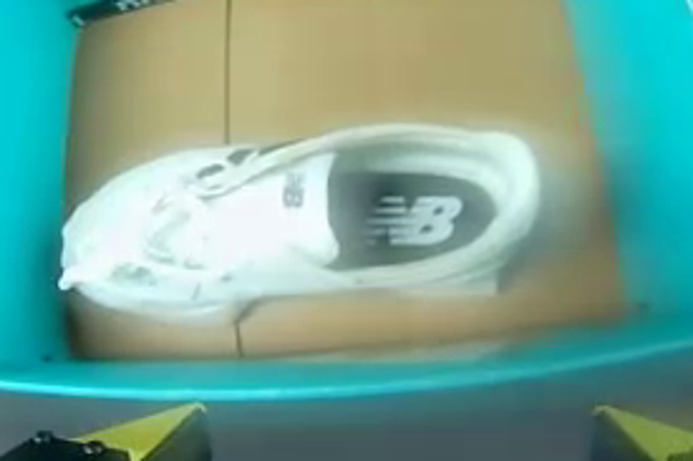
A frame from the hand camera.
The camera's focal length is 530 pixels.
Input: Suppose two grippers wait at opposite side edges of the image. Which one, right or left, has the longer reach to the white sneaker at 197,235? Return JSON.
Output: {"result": "right"}
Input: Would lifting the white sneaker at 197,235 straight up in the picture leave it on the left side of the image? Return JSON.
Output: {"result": "yes"}
